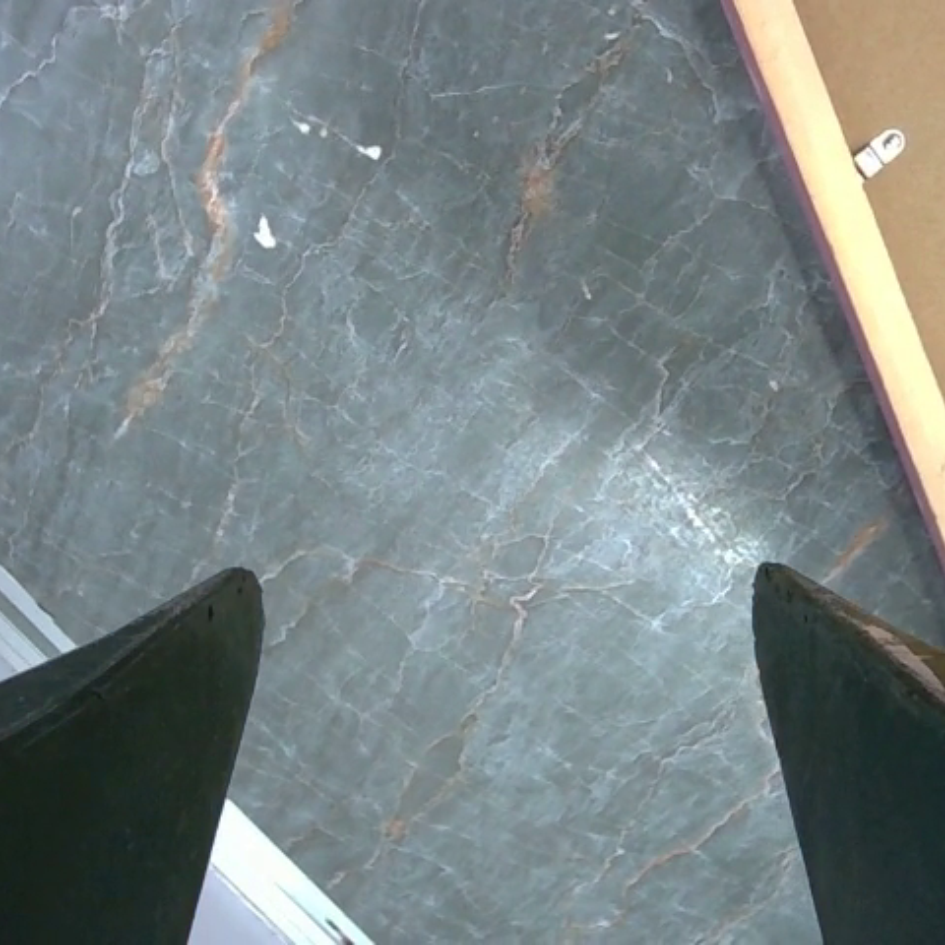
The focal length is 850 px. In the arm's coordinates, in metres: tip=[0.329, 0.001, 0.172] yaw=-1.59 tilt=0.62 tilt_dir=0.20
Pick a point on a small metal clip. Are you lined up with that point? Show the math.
Small metal clip: pixel (879, 152)
Where the gripper would land if lowered vertically: (575, 401)
Offset right in the image ~ 0.092 m
Offset up in the image ~ 0.082 m
Image right, in the arm's axes = (cos(yaw), sin(yaw)) = (cos(-1.59), sin(-1.59)) = (-0.019, -1.000)
Image up, in the arm's axes = (-sin(yaw), cos(yaw)) = (1.000, -0.019)
Move = offset right * image right + offset up * image up = 0.092 * (-0.019, -1.000) + 0.082 * (1.000, -0.019) = (0.080, -0.094) m
Goal = tip + move = (0.329, 0.001) + (0.080, -0.094) = (0.409, -0.093) m
Distance to move = sqrt(0.080**2 + (-0.094)**2) = 0.123 m
Lined up (within 0.02 m)? 0.123 >= 0.02, so no
